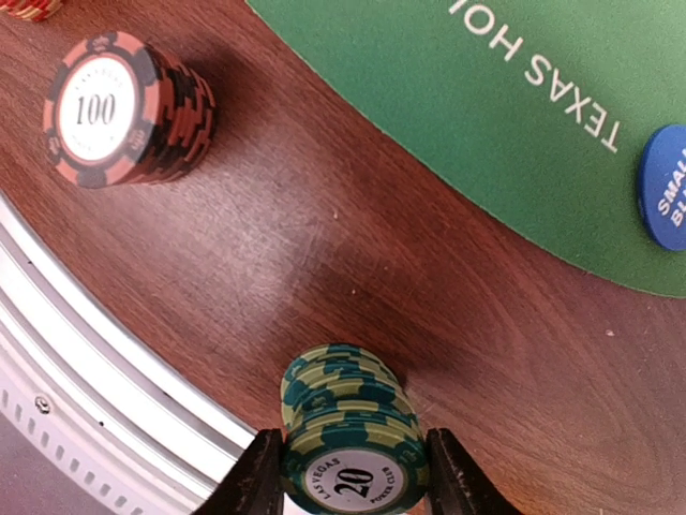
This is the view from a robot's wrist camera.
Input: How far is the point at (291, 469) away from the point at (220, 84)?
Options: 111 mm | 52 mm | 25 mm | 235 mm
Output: 111 mm
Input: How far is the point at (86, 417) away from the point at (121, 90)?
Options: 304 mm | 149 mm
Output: 149 mm
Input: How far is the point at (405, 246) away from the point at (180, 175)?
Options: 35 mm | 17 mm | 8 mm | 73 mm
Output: 73 mm
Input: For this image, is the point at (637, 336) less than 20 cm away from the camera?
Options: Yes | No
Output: Yes
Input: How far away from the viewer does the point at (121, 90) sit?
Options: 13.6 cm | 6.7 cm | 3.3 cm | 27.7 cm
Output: 6.7 cm
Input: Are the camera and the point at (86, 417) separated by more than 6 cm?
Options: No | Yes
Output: Yes
